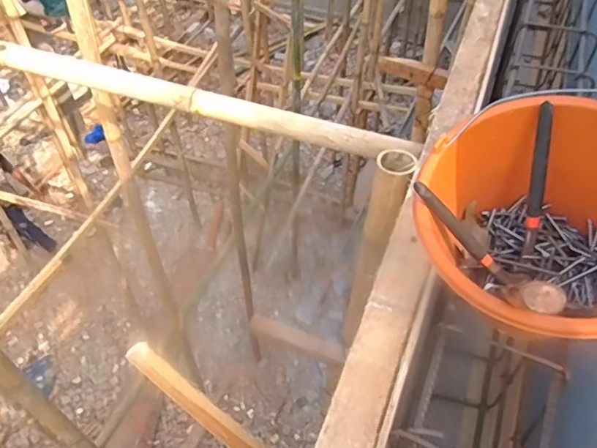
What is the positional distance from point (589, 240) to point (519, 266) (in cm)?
9.4

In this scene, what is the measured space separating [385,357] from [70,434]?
197.7 centimetres

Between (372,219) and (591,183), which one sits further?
(372,219)

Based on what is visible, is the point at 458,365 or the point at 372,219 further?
the point at 458,365

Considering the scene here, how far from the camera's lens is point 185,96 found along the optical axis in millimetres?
1060

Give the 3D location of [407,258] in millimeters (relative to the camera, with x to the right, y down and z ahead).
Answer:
(133, 42, 635)

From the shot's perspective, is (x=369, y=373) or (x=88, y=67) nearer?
(x=369, y=373)

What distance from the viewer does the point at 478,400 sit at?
986 millimetres

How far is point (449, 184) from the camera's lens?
559 millimetres

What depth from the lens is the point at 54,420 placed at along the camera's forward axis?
199.3 cm

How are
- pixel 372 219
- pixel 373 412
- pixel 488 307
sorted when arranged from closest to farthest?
pixel 488 307 → pixel 373 412 → pixel 372 219

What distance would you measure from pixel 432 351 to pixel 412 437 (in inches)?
3.79

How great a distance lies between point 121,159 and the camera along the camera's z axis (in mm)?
1930

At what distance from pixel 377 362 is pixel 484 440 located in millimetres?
502

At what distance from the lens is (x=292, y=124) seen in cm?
101.3

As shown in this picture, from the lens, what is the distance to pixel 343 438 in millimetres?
500

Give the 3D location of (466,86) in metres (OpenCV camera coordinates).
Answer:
(0.278, -0.229, 0.866)

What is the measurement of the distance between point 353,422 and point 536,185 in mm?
311

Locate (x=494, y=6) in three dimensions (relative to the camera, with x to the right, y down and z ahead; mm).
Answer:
(387, -429, 1028)

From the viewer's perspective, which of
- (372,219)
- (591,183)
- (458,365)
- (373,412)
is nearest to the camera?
(373,412)

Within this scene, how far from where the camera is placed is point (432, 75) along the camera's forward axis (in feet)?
5.857

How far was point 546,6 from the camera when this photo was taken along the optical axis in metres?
1.899

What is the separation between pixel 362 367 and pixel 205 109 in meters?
0.674
